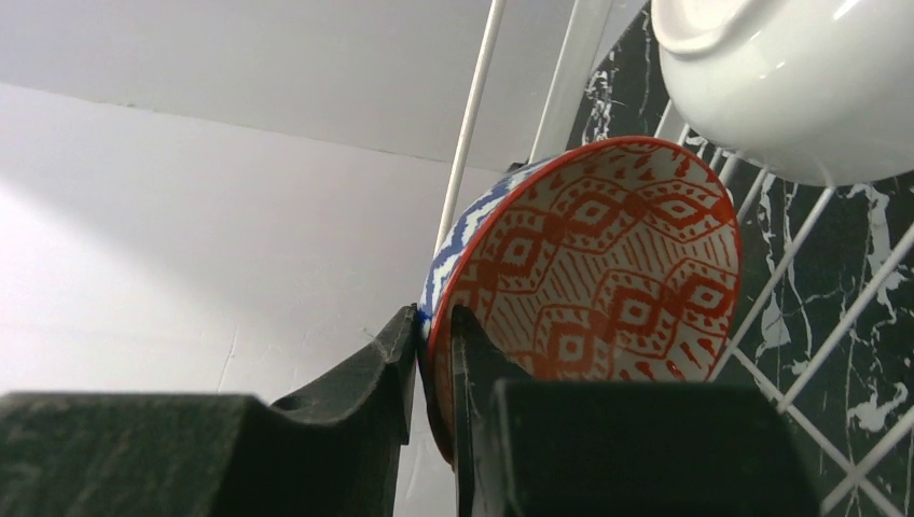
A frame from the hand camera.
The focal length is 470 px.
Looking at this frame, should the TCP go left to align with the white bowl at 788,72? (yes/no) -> no
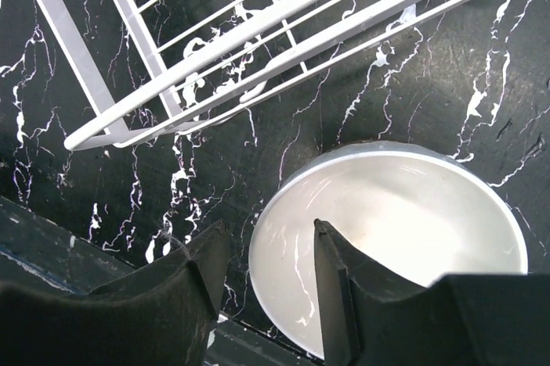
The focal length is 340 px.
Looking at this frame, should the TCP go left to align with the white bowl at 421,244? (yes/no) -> no
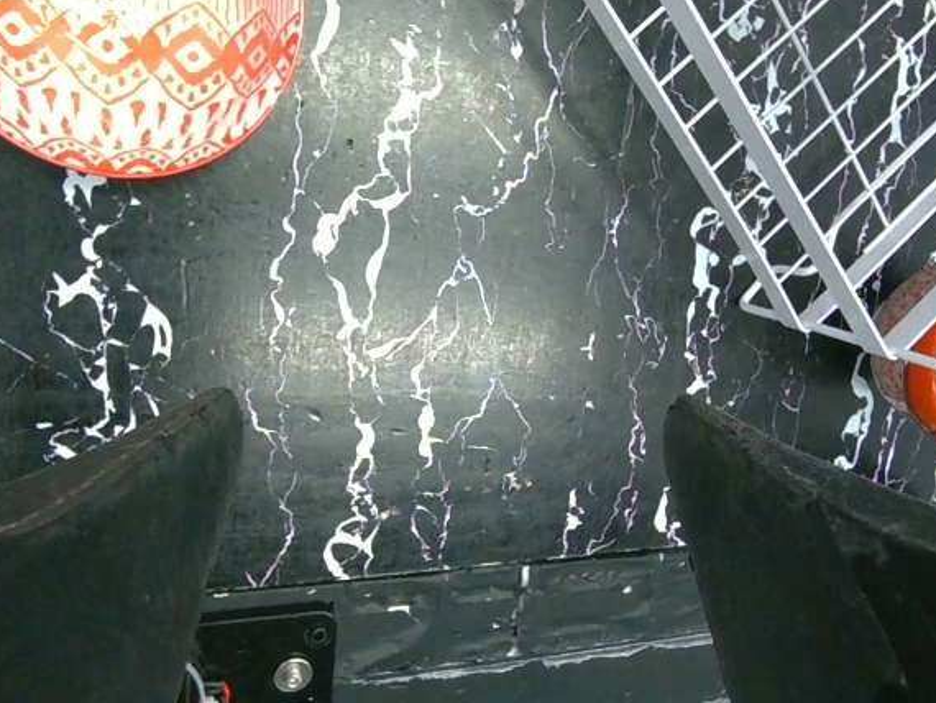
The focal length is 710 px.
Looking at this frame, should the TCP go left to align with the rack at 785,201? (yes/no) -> no
